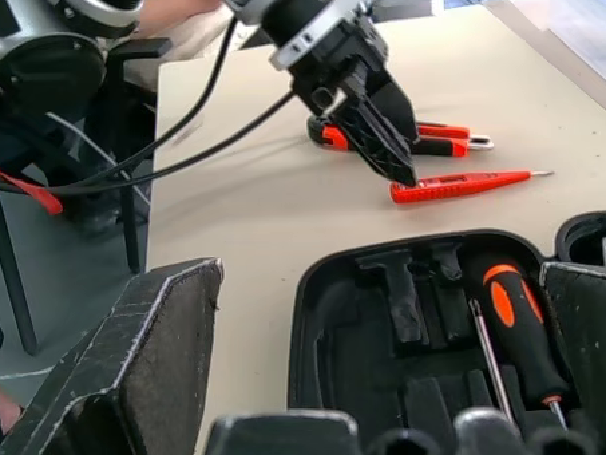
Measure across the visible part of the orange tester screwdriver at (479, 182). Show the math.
Physical size ≈ 12.4 cm
Edge pixels: (390, 195), (551, 172)
Size in the image = √((551 − 390)² + (195 − 172)²) = 163 px
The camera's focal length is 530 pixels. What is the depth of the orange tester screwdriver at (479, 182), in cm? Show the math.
Depth = focal length × physical size / size in the image = 530 × 12.4 / 163 = 40.3 cm
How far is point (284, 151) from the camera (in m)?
0.453
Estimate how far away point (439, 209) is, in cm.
38.1
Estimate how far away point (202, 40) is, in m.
1.038
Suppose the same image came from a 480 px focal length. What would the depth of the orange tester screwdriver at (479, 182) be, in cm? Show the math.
Depth = focal length × physical size / size in the image = 480 × 12.4 / 163 = 36.5 cm
